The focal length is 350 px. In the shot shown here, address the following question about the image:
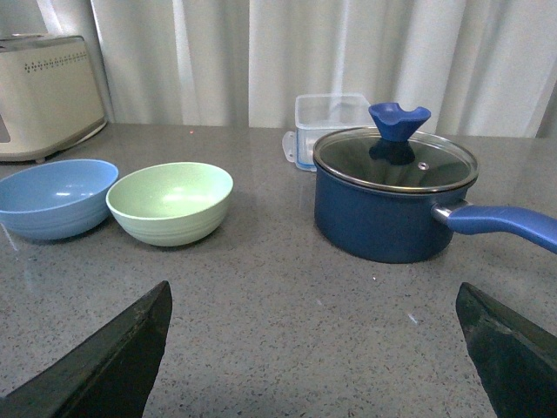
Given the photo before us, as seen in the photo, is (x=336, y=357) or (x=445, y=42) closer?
(x=336, y=357)

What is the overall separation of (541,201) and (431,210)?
0.270 m

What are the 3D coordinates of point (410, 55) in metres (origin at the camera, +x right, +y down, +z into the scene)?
(0.250, -0.301, 0.655)

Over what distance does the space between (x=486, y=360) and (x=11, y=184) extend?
486 millimetres

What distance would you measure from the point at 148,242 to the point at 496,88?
0.695 metres

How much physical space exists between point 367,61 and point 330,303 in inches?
20.86

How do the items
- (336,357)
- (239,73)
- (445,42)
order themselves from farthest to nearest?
(239,73) > (445,42) > (336,357)

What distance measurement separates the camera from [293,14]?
63.6 cm

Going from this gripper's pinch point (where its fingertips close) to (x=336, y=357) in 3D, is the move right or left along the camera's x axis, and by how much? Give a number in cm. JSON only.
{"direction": "right", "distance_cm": 3.5}

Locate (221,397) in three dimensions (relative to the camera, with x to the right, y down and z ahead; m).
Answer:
(-0.039, 0.124, 0.232)

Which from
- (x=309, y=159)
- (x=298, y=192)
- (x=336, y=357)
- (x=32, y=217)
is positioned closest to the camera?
(x=336, y=357)

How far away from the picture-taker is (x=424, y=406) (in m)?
0.226

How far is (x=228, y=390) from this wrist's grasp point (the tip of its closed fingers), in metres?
0.174

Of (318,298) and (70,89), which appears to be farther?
(70,89)

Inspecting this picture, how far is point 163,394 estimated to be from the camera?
0.235m

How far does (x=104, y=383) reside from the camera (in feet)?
0.224

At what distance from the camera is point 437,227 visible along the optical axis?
328mm

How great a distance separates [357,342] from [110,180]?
34.2 centimetres

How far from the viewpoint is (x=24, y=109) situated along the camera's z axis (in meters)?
0.536

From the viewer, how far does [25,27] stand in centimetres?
68.9

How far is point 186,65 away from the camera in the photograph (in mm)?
695

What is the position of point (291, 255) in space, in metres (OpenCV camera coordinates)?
(0.014, 0.044, 0.364)

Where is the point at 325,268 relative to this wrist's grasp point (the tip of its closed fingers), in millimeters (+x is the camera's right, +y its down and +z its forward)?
(38, 33, 246)

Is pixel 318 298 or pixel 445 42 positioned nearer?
pixel 318 298

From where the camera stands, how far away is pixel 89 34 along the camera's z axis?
676 millimetres

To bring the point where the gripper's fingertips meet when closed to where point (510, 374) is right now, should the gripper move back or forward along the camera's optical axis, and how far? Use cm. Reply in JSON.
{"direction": "back", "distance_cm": 2.1}

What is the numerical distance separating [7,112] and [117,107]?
253 mm
